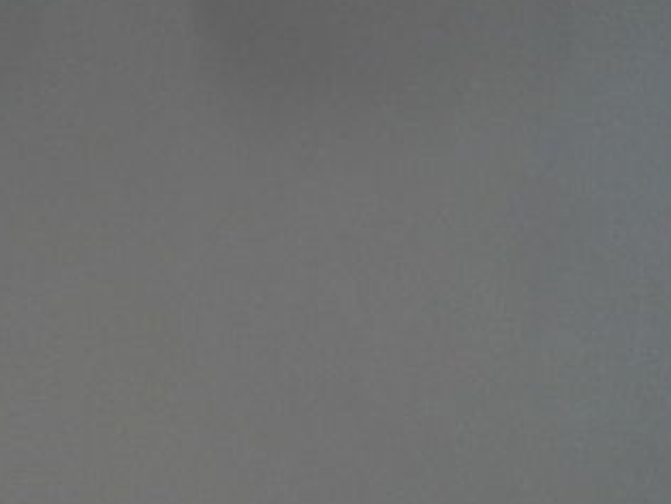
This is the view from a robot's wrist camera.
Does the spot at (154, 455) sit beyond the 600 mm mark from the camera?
Nope.
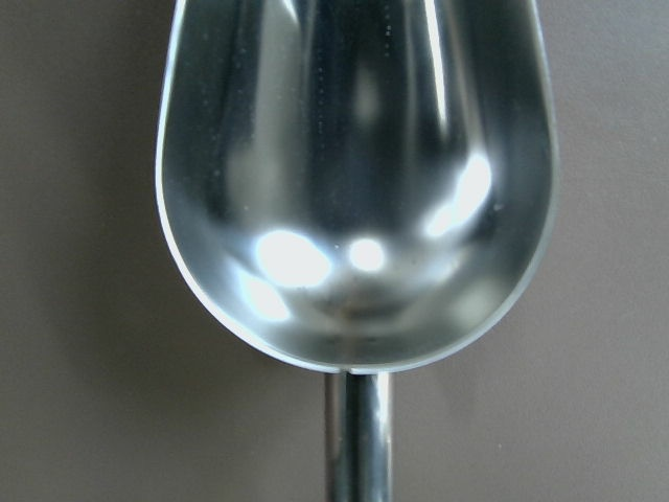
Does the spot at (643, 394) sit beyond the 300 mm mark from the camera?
Nope.
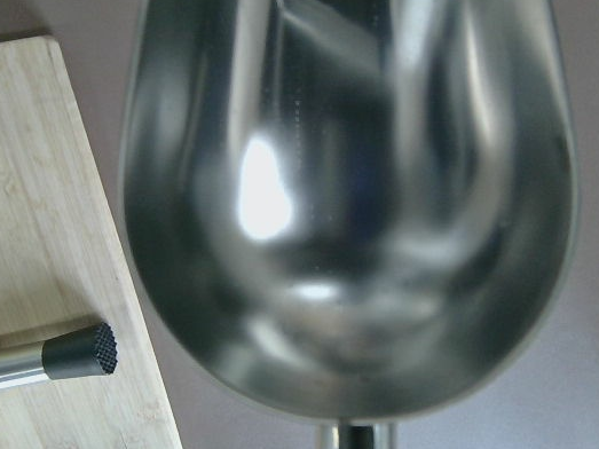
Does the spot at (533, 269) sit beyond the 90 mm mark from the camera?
Yep.
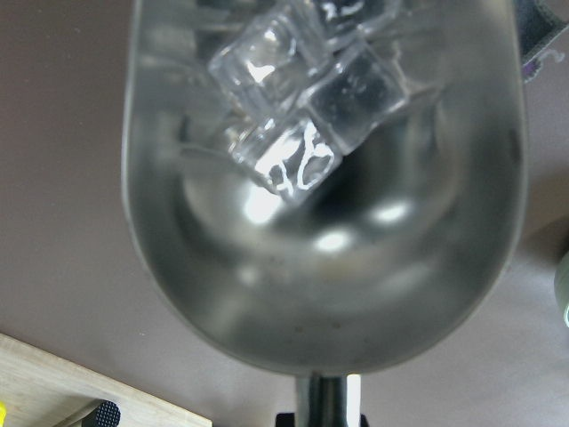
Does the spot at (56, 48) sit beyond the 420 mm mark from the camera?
Nope.
